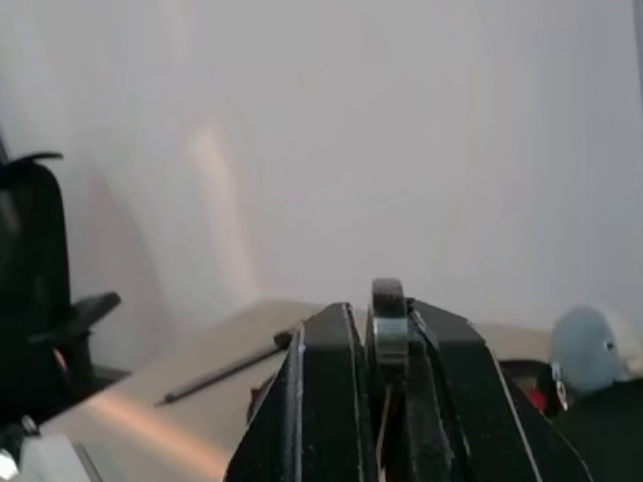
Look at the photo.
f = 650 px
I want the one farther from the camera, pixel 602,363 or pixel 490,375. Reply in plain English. Pixel 602,363 sits farther back.
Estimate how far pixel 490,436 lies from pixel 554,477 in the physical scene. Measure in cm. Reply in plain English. About 0.7 cm.
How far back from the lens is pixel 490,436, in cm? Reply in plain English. Depth: 6.4 cm.
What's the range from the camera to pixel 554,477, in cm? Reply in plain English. Pixel 554,477 sits about 6.2 cm away.
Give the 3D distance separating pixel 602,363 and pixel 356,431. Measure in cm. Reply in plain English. About 48.5 cm apart.
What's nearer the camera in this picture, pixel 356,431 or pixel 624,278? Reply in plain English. Pixel 356,431.
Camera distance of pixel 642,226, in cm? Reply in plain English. Maybe 78.3 cm.
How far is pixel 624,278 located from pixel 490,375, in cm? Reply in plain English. That's roughly 81.8 cm.
